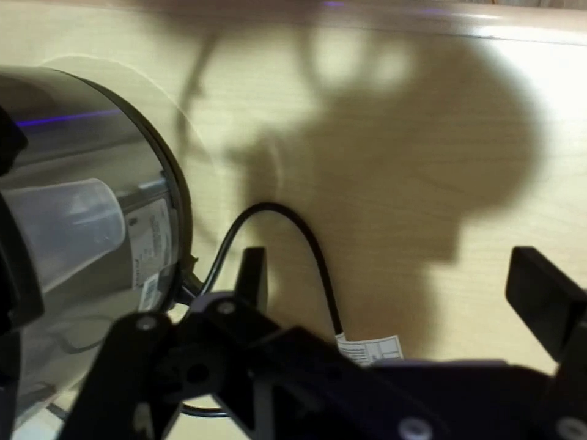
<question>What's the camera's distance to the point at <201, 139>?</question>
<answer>414 millimeters</answer>
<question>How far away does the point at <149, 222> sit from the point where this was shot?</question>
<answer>350 millimeters</answer>
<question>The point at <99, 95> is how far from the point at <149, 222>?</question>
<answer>117 millimeters</answer>
